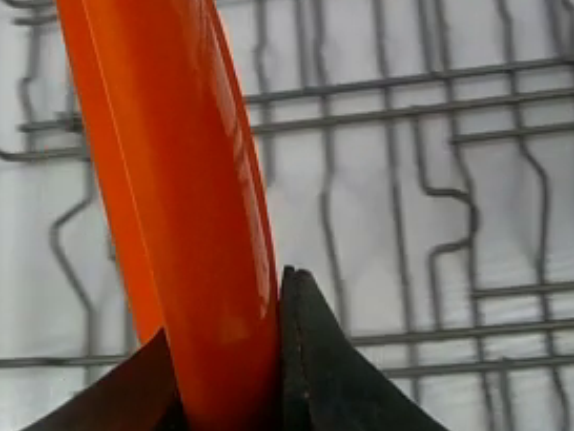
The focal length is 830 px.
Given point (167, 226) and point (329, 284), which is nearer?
point (167, 226)

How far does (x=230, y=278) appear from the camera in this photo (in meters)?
0.101

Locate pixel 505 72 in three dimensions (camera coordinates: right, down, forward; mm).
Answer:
(99, -65, 375)

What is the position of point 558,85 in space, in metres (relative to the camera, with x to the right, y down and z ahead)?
(0.121, -0.058, 0.370)

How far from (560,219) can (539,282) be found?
0.095 feet

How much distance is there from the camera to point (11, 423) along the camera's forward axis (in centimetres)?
37.7

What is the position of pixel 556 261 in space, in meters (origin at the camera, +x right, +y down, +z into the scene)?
(0.114, 0.020, 0.354)

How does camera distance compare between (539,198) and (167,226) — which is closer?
(167,226)

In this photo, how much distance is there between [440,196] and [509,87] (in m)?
0.060

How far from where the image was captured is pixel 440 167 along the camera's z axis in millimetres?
371

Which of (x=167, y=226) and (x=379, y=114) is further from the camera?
(x=379, y=114)

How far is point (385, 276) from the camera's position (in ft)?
1.195

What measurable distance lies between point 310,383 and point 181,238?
0.86 inches

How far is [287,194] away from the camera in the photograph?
38.0 centimetres

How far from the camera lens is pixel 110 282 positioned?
38.4 centimetres

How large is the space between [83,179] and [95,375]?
9.2 cm

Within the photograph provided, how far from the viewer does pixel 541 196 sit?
14.20 inches

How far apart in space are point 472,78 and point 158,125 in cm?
30.5

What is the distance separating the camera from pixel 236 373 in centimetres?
10.3

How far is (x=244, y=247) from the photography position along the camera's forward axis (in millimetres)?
104
